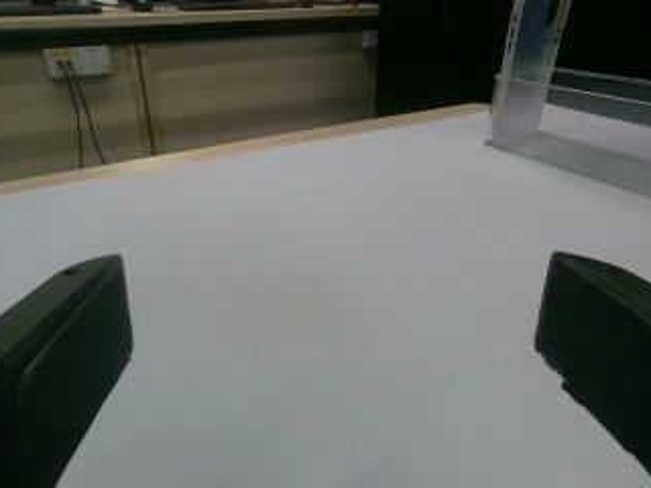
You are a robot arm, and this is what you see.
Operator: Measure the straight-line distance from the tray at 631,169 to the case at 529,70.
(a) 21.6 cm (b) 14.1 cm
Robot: (b)
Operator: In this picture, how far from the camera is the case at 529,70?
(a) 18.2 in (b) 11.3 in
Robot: (a)
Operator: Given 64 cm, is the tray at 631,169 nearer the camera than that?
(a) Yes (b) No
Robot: (a)
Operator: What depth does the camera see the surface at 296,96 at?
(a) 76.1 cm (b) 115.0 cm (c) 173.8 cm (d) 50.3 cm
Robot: (c)
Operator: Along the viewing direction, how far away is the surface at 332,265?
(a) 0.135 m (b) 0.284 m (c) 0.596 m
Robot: (b)
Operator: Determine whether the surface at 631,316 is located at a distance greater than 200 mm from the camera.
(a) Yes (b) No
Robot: (b)
